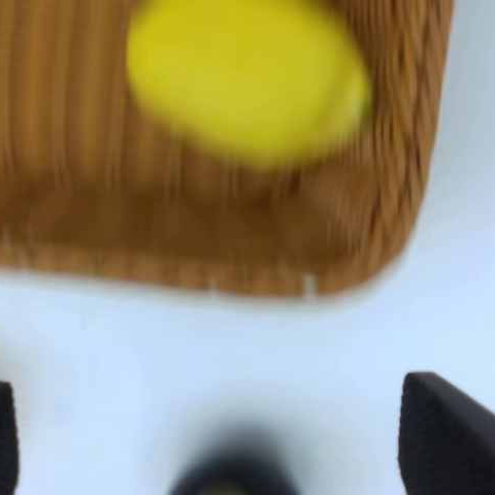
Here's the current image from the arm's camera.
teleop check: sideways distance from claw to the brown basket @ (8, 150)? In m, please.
Left by 0.081m
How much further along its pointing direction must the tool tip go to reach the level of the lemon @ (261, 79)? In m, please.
0.135m
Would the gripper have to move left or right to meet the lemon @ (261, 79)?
Right
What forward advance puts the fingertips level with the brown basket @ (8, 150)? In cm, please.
19.4cm
